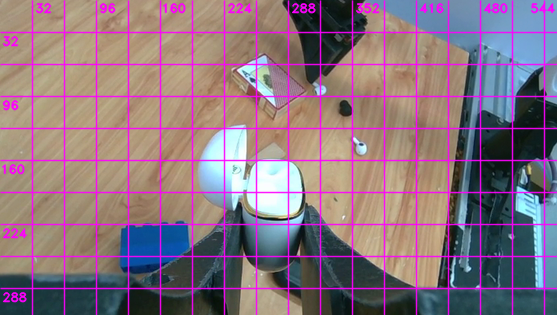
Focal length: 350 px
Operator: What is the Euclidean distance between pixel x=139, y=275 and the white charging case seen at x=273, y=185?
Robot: 27.0 cm.
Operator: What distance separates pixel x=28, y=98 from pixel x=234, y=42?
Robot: 29.3 cm.
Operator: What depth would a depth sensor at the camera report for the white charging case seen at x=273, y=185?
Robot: 12.3 cm.
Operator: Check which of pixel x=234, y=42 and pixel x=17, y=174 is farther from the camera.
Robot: Pixel x=234, y=42.
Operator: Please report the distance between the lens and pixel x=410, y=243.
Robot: 43.9 cm.
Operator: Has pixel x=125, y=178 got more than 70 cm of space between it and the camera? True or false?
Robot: False.
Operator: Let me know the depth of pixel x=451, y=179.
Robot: 51.4 cm.
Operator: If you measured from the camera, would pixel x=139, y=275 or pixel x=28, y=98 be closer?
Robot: Pixel x=139, y=275.
